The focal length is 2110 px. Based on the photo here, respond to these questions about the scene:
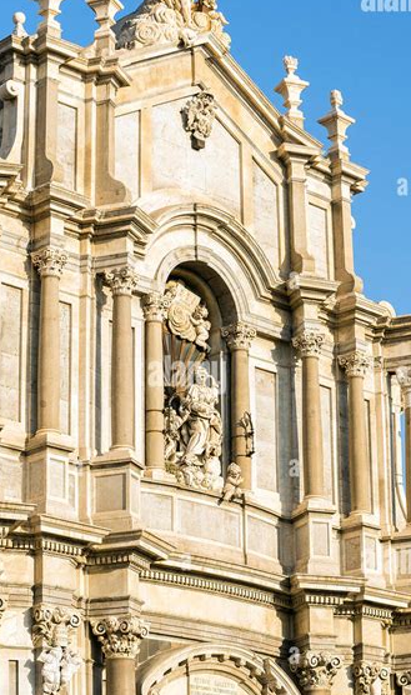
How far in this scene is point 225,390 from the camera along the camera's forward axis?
1129 inches

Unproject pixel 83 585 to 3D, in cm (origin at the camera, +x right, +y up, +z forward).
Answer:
(-148, -289, 2552)

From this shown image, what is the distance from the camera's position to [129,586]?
25.4 m

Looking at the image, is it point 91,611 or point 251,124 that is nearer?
point 91,611

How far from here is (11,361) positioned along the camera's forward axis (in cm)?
2591

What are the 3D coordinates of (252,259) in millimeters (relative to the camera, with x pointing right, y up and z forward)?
(651, 1208, 29038)

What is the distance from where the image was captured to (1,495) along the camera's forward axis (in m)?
24.8

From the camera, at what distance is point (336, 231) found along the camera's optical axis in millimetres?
30641

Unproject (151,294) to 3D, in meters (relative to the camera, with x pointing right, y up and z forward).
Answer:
(-0.70, 0.69, 27.54)

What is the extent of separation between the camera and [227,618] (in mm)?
27133

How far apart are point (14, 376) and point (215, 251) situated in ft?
13.5

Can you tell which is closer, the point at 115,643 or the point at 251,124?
the point at 115,643

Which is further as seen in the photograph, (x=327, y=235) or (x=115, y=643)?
(x=327, y=235)

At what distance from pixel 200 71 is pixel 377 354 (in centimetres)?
484

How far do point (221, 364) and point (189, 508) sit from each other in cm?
249

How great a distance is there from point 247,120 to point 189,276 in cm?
261

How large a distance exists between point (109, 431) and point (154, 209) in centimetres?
336

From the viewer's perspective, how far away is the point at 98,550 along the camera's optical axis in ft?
83.3

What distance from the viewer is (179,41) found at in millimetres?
29195

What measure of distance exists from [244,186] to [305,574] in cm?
554

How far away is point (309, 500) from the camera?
93.0 feet
